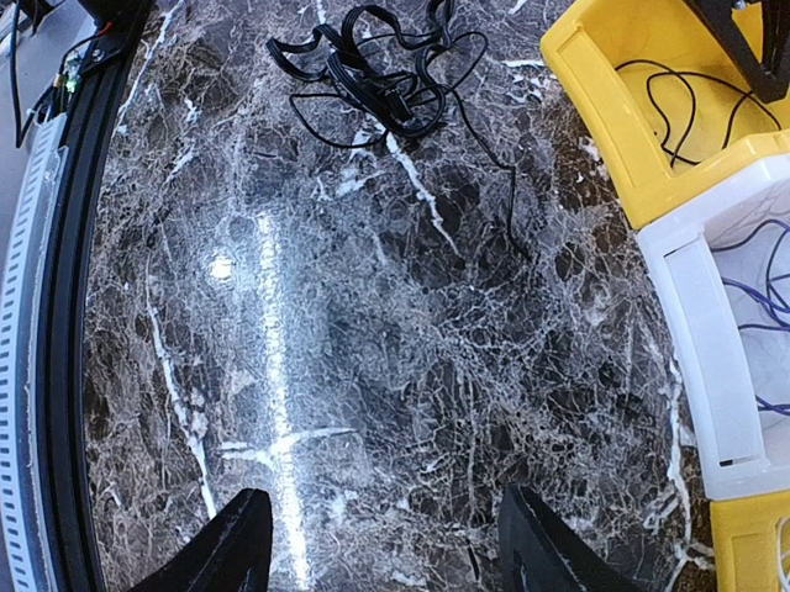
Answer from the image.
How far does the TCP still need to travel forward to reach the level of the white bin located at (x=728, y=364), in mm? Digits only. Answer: 39
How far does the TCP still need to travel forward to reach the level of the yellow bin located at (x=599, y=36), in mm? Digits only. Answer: 160
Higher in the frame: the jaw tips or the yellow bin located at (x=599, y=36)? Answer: The yellow bin located at (x=599, y=36).
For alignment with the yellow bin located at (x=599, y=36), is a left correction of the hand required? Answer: No.
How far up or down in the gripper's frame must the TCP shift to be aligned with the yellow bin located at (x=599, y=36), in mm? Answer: 137 up
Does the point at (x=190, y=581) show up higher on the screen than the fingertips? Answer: No.
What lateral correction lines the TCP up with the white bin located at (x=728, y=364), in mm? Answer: 133 to the right
